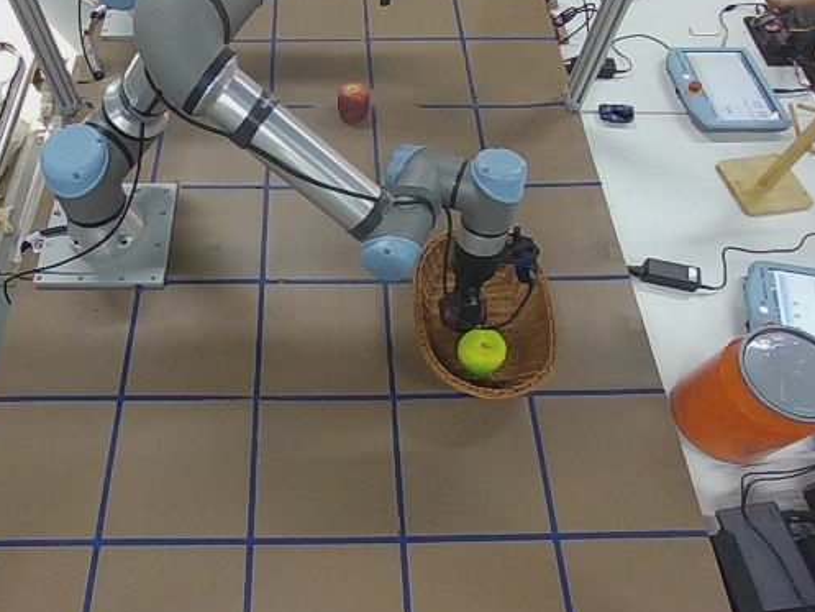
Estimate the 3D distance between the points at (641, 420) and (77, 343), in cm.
100.9
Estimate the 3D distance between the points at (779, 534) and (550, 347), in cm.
43.6
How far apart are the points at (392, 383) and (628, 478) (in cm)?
41.2
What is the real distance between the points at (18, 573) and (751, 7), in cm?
224.8
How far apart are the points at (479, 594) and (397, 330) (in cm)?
45.6
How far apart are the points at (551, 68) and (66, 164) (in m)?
1.153
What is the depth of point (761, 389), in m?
0.925
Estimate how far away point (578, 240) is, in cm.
122.6
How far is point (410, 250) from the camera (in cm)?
80.8
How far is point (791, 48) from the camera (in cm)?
157.1
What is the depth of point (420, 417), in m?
1.046
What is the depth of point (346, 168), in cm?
78.8
